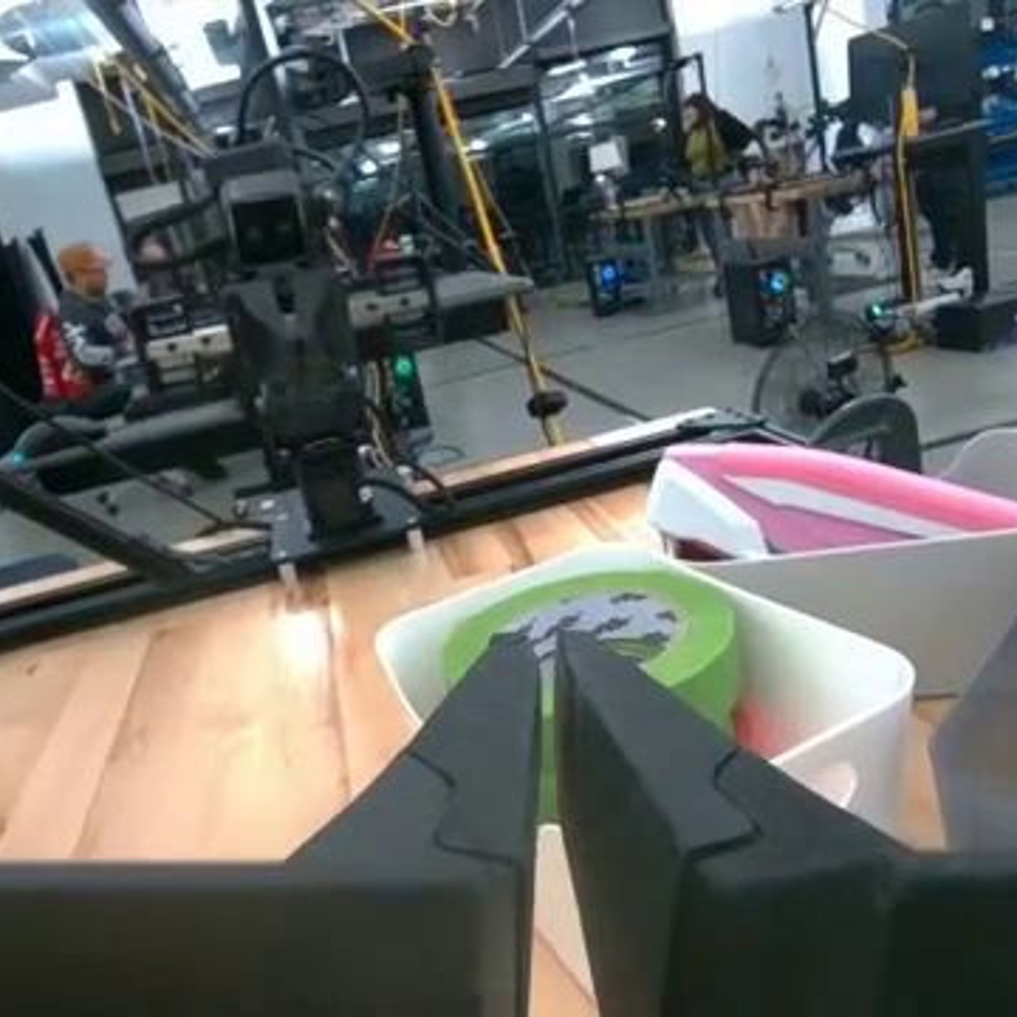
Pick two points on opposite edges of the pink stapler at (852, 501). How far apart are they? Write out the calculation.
Real size ~ 16.1 cm
Endpoints: (648, 501), (1015, 501)
Apparent size = 1015 - 648 = 367 px
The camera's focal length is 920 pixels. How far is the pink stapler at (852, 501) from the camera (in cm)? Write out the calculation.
Distance = focal length * real size / apparent size = 920 * 16.1 / 367 = 40.4 cm
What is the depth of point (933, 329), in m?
4.189
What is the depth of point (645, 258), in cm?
486.5
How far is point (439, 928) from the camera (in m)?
0.035
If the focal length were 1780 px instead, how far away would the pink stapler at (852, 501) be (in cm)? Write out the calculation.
Distance = focal length * real size / apparent size = 1780 * 16.1 / 367 = 78.1 cm
